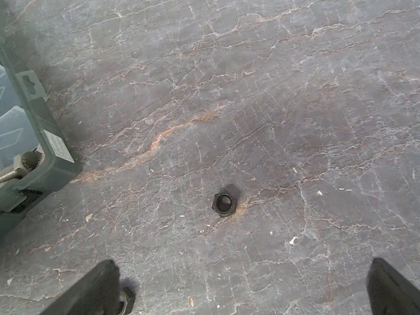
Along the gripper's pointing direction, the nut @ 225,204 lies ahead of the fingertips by 12.6 cm.
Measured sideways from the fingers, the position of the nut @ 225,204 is 1.5 cm left.
